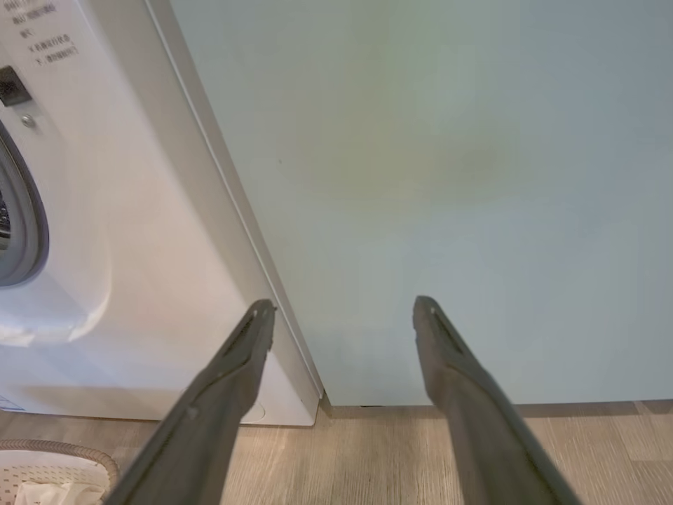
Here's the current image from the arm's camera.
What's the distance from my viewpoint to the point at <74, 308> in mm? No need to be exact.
~366 mm.
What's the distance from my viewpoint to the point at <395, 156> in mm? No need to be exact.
~207 mm.
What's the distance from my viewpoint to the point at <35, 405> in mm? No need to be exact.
~549 mm.
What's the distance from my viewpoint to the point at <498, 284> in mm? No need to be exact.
~270 mm.
